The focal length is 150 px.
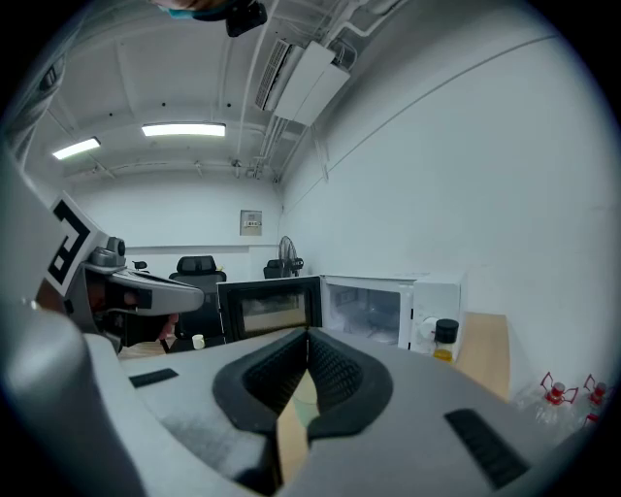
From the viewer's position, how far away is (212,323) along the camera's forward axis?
3.426 ft

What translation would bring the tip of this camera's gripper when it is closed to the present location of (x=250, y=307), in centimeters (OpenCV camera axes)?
(-18.2, 12.1, 33.0)

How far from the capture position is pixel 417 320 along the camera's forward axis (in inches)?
8.62

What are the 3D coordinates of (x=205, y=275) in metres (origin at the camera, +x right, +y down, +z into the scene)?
(-0.943, 0.199, 1.154)

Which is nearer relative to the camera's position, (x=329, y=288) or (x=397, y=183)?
(x=329, y=288)

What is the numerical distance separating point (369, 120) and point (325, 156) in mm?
736

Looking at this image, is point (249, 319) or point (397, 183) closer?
point (249, 319)

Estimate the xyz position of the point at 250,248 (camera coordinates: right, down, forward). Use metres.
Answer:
(-1.218, -0.086, 2.909)

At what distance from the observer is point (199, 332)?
96.4cm

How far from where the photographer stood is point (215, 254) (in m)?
2.608

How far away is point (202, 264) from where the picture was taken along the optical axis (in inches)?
46.05

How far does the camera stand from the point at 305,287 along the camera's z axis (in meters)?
0.499

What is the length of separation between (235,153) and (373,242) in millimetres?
3006

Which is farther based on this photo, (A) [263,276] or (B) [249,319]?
(A) [263,276]

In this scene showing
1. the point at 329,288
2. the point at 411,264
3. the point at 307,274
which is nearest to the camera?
the point at 329,288

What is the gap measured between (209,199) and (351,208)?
9.163ft

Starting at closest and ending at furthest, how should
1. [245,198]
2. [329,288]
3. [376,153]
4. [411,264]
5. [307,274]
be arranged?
[329,288] → [411,264] → [376,153] → [307,274] → [245,198]

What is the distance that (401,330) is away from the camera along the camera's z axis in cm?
27.2

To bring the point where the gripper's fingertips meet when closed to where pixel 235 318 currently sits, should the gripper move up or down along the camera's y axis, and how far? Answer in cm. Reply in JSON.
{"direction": "down", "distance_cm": 15.5}

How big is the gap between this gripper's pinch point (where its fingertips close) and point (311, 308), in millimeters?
423

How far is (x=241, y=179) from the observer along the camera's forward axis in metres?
2.821

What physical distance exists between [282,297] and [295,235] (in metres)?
2.078

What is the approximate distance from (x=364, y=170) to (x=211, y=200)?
2860 mm

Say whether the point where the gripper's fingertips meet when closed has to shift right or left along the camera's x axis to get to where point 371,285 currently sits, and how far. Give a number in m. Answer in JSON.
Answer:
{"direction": "right", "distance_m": 0.161}

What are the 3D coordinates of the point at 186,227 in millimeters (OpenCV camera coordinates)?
(-2380, -495, 2331)

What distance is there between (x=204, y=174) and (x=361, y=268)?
343.4 cm

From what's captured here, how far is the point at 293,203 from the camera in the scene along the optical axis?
8.366 ft
